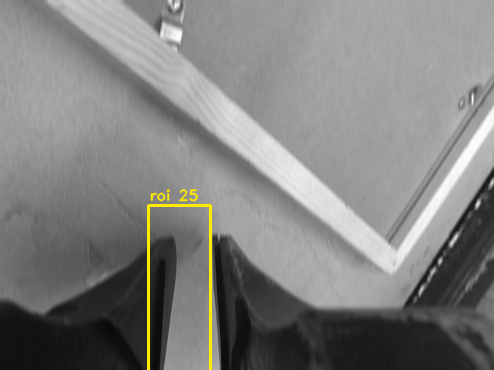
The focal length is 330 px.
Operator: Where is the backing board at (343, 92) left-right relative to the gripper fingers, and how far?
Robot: right by 2.8 inches
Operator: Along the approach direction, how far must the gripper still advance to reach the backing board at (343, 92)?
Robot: about 2.4 inches
